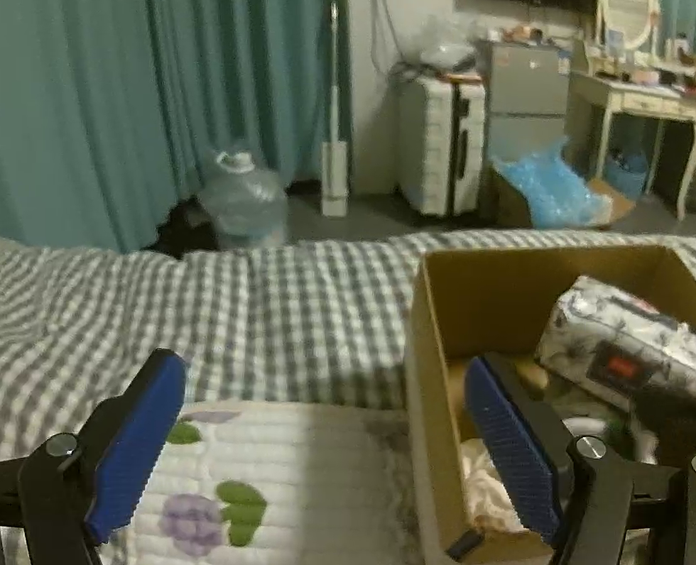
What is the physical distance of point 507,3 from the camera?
1652 millimetres

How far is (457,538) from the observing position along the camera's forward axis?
6.24 inches

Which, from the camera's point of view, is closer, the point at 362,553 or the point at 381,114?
the point at 362,553

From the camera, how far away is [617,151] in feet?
6.23

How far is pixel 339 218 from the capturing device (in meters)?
1.97

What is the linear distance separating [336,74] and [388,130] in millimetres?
365

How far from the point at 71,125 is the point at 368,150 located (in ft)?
4.50

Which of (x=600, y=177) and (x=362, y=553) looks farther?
(x=600, y=177)

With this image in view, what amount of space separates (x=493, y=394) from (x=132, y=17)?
6.311 ft

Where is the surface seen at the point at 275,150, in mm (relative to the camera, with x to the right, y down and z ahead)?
(-352, -639, 2049)

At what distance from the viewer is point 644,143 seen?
6.502ft

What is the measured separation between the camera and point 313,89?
191.3 cm

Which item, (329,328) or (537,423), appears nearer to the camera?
(537,423)

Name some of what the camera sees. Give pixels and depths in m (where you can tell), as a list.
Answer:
- dressing table (645, 99): 1.553 m
- suitcase (442, 145): 1.649 m
- white floral quilt (268, 518): 0.242 m
- grey checked sheet (41, 319): 0.367 m
- water jug (247, 199)

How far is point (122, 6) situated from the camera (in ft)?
4.22

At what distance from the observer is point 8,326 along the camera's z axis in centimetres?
33.2

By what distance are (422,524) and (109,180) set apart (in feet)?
4.92

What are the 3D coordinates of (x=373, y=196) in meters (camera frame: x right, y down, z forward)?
(0.127, -0.426, 2.147)
